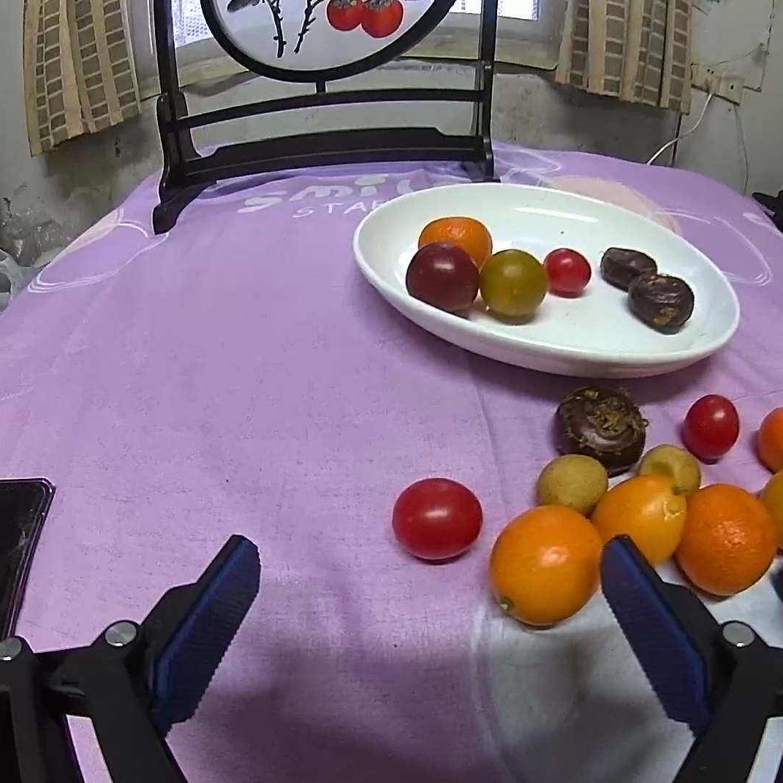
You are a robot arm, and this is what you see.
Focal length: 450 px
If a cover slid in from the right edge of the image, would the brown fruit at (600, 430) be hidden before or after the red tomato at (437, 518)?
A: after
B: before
B
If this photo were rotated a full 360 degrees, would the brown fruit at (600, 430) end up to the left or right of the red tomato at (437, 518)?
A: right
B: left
A
